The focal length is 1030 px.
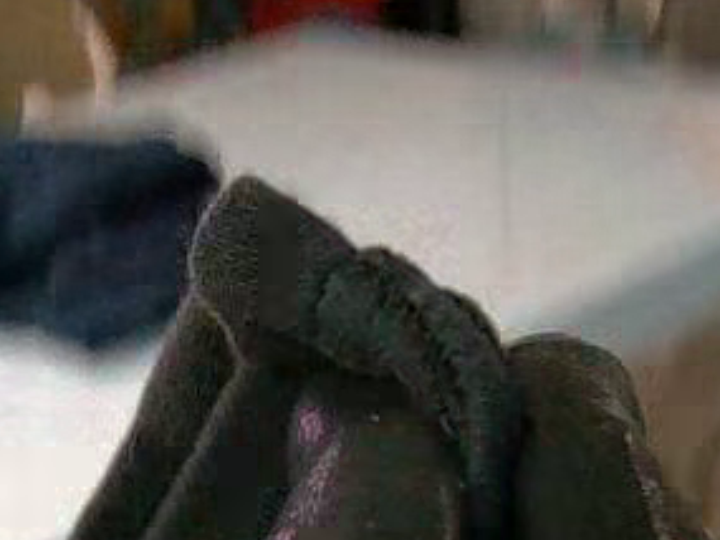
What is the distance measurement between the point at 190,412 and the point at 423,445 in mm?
48

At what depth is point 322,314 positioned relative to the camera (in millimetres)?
93

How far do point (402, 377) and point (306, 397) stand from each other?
15 mm

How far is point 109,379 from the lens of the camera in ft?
1.408

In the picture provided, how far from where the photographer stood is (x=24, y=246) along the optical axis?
1.705 feet

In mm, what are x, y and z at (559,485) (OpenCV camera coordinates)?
(13, 14, 67)

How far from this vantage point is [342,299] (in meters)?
0.090

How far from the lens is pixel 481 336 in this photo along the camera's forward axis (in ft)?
0.264

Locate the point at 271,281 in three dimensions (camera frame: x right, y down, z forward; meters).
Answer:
(-0.009, 0.001, 0.102)

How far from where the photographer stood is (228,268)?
10.9 centimetres

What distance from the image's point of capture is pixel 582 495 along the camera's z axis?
6.6 centimetres

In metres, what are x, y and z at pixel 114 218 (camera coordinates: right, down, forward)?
(-0.123, -0.026, 0.527)

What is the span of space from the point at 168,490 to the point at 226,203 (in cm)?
3.3

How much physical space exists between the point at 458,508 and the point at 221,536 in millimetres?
38

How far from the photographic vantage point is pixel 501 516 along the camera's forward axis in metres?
0.069

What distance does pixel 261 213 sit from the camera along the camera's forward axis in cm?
11.0
